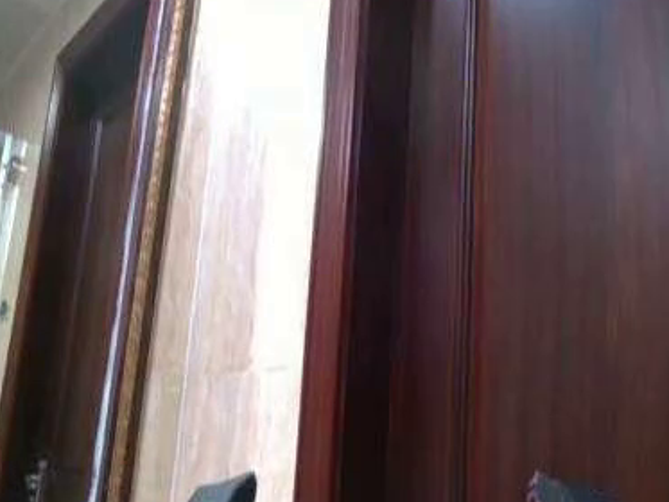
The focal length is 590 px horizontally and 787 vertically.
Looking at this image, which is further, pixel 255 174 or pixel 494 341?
pixel 255 174

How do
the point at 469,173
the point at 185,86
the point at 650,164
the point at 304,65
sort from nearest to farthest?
1. the point at 650,164
2. the point at 469,173
3. the point at 304,65
4. the point at 185,86

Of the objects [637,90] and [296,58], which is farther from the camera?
[296,58]

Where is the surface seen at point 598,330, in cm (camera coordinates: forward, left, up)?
(66.2, -30.7, -6.9)

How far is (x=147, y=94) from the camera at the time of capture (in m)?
1.087

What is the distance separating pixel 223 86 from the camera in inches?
48.53

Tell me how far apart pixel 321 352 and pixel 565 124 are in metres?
0.394

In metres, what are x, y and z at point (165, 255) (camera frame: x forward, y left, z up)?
(1.140, 0.318, -0.008)

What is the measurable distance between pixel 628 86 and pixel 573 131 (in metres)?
0.074

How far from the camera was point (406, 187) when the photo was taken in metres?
0.913

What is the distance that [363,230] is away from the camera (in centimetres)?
85.4

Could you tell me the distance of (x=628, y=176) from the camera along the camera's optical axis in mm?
676

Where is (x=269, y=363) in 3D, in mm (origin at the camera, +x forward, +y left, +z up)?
(941, 101, -135)

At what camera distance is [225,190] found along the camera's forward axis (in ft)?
3.755

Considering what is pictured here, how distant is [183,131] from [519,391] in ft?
2.580

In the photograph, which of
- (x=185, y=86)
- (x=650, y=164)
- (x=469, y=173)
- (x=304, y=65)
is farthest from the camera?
(x=185, y=86)

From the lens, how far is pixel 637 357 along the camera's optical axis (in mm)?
625

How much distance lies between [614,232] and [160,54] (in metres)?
0.875

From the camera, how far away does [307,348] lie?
0.832 meters

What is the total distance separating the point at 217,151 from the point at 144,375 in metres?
0.360

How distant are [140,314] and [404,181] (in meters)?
0.498

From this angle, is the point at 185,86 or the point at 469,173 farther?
the point at 185,86

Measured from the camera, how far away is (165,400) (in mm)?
1104
